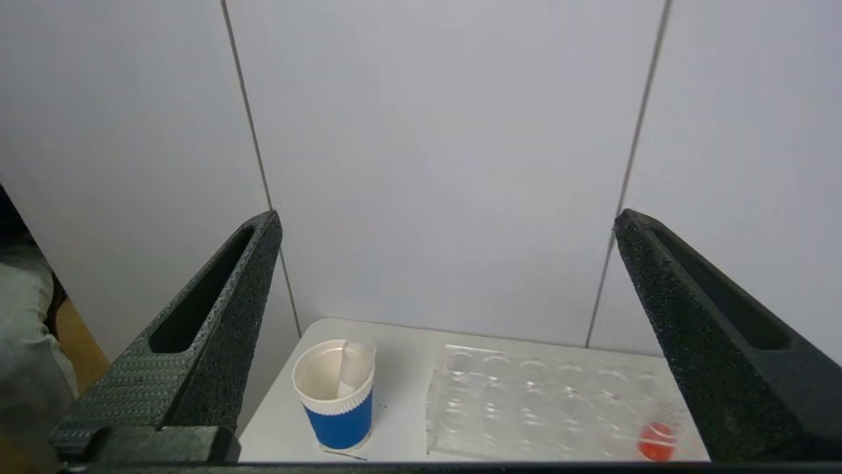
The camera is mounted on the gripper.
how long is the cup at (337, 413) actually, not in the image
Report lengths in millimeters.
Approximately 107mm
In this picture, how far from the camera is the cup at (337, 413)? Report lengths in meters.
Approximately 0.393m
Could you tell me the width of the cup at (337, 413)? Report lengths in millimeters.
Approximately 71mm
